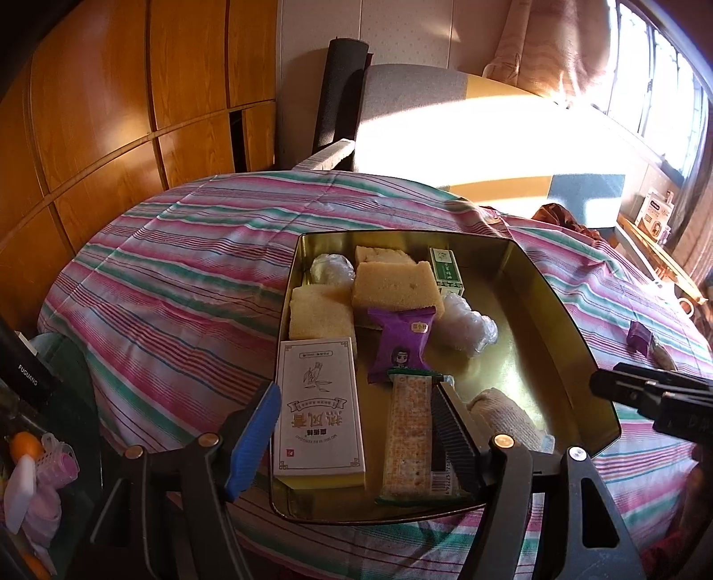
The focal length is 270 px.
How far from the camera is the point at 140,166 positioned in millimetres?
527

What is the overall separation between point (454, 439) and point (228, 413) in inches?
7.31

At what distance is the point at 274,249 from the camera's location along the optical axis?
0.358 metres

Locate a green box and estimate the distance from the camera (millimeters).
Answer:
[445, 267], 294 millimeters

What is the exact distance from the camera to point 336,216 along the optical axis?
1.399 ft

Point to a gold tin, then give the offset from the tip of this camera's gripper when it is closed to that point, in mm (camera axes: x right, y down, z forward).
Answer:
(556, 304), offset (218, -44, 106)

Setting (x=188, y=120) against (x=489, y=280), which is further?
(x=188, y=120)

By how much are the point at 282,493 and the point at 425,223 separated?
413 millimetres

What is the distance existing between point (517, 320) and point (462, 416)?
0.249 metres

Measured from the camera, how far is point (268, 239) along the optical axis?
0.376 meters

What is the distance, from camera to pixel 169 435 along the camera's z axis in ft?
0.579

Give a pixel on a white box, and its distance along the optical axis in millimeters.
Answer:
(319,410), 154 millimeters

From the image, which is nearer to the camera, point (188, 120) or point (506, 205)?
point (188, 120)

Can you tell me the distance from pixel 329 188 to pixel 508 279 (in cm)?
35.8

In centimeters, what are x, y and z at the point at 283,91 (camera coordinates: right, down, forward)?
(-34.9, -108.7, 98.8)

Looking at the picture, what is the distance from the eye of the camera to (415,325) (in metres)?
0.215

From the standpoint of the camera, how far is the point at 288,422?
0.488ft

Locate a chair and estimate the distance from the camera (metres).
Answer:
(401,111), 0.783 metres

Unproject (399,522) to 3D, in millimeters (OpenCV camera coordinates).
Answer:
(23, 108, 109)

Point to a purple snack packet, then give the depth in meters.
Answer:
[403, 338], 0.212 meters

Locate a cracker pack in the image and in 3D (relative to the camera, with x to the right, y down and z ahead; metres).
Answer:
[408,437], at (0.037, 0.086, 0.171)

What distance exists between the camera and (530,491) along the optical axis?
49 millimetres

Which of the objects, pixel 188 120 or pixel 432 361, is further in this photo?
pixel 188 120
